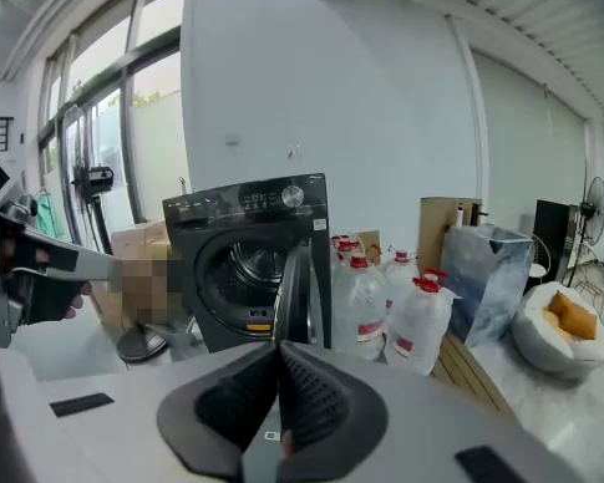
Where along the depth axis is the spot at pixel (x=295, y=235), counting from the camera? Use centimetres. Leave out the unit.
60.9
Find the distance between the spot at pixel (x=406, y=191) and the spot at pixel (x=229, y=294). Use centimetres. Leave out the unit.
139.5
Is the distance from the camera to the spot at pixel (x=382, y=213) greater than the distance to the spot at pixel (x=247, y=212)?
Yep.
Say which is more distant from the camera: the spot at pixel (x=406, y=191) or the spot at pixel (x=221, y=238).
spot at pixel (x=406, y=191)
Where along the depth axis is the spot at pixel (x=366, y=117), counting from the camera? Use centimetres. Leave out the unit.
120.9
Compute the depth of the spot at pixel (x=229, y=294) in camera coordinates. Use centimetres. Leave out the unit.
76.7
